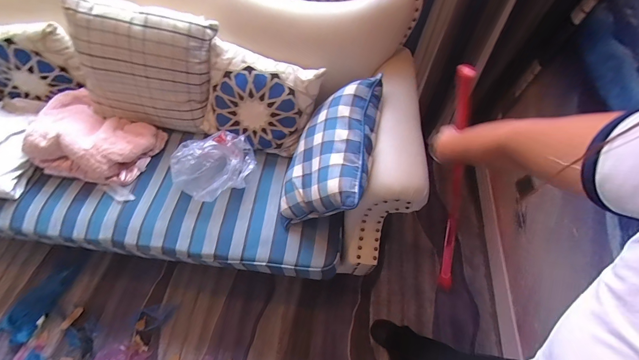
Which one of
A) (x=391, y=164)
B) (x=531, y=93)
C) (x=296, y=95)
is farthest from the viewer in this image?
(x=531, y=93)

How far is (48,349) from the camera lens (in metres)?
1.072

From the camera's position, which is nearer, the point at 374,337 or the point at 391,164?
the point at 391,164

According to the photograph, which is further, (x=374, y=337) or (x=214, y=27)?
(x=374, y=337)

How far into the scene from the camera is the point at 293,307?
1.175 m

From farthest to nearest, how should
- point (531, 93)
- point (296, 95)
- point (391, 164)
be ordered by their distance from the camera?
1. point (531, 93)
2. point (296, 95)
3. point (391, 164)

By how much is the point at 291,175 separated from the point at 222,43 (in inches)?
18.98

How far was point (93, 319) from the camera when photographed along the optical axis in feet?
3.734

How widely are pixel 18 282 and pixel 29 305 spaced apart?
0.458 feet

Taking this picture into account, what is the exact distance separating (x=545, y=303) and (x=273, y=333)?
3.260 ft

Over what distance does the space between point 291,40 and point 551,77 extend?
983 mm

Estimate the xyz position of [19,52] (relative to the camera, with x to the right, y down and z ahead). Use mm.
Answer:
(-1006, -427, 935)

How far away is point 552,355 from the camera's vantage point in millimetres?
255

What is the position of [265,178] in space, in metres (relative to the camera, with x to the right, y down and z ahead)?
(-0.201, -0.006, 1.034)

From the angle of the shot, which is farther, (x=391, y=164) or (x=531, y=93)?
(x=531, y=93)

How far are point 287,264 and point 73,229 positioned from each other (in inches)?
28.67

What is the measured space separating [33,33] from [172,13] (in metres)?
0.457

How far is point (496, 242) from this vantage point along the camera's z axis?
1.194 m

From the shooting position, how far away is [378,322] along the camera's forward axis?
3.756 ft

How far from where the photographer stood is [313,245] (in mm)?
930

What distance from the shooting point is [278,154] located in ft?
3.451

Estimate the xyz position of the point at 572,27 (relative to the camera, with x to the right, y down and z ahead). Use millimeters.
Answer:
(817, -492, 899)

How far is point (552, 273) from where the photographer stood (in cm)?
91.5
